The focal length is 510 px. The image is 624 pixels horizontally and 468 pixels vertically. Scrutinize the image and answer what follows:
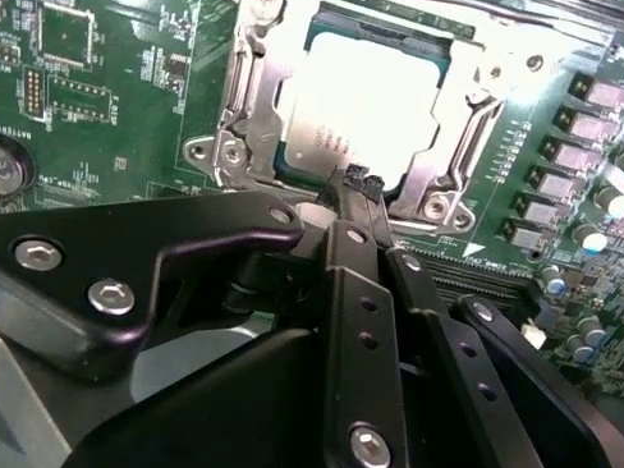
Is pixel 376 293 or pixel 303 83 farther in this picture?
pixel 303 83

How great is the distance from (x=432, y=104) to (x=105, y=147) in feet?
0.356

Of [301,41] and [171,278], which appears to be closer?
[171,278]

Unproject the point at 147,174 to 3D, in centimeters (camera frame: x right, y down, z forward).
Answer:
(-5.7, -2.1, 17.5)

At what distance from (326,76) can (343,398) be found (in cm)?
10.6

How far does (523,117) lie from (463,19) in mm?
37

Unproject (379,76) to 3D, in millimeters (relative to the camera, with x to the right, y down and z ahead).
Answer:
(20, -46, 148)

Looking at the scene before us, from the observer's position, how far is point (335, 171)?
0.159m

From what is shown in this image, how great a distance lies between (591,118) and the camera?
15.2 centimetres

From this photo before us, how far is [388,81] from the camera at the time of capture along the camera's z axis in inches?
5.84

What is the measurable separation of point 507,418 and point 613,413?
17.3 cm

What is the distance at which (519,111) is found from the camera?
6.25 inches

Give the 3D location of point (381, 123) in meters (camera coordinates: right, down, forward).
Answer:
(0.021, -0.034, 0.155)

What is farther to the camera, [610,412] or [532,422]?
[610,412]

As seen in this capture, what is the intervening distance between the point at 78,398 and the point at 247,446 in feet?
0.079

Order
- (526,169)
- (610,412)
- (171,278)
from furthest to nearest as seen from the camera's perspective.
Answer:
1. (610,412)
2. (526,169)
3. (171,278)

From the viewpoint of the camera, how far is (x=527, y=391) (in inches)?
3.94

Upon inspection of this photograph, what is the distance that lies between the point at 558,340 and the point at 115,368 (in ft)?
0.611

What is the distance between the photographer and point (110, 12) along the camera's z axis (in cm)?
14.9

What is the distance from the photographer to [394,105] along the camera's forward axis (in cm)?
15.2

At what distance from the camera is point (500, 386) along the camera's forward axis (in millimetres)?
87

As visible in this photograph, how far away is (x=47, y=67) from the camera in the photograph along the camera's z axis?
15.8 centimetres

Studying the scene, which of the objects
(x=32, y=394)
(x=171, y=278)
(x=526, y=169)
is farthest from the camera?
(x=526, y=169)
